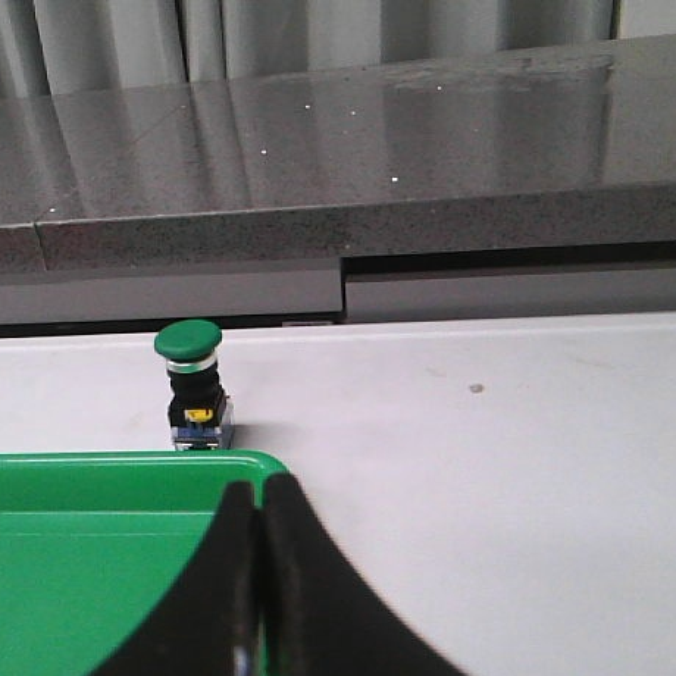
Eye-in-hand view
By how much should the gripper move forward to bring its tips level with the green button (centimeters)? A rough figure will do. Write "n/a" for anything that's not in the picture. -> 27 cm
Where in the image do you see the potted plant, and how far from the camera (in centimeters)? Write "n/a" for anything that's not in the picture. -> n/a
